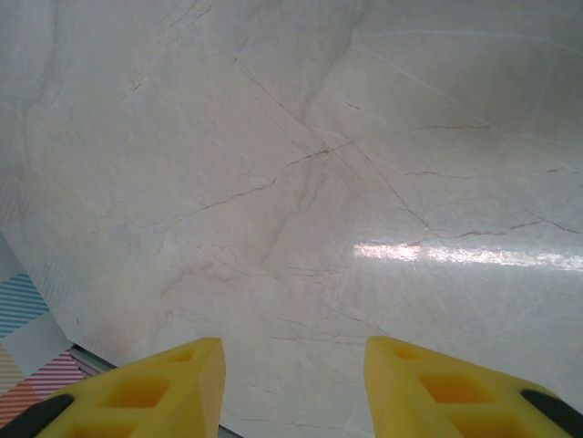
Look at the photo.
- From the viewpoint of this shot, is the surface at (393, 398) under 2.9 cm away?
- no
- Can you see whether the surface at (53, 344) or the surface at (577, 172) is farther from the camera?
- the surface at (53, 344)
- the camera and the surface at (39, 182) more than 20 cm apart?
- yes
